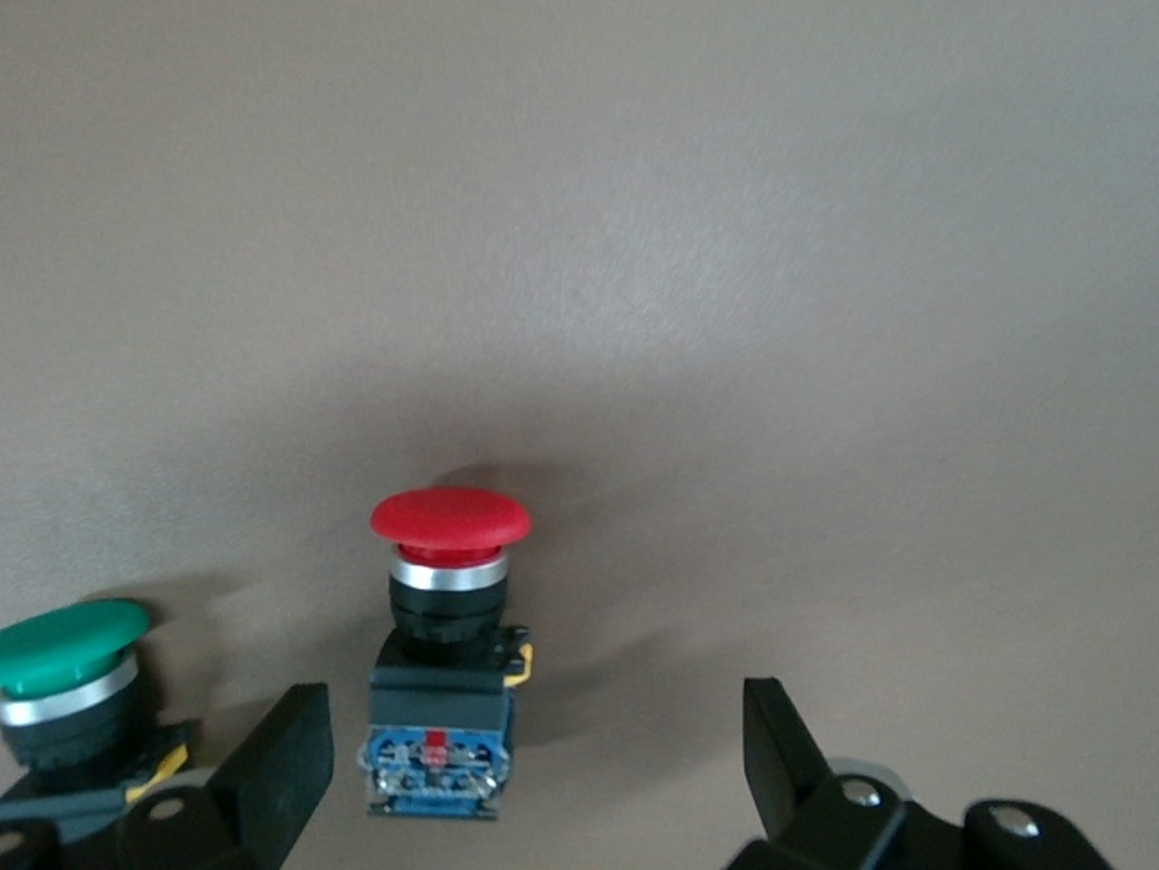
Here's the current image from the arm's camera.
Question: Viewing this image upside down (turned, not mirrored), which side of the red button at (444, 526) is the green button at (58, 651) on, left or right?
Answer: Right

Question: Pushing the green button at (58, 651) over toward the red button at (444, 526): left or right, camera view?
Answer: Right

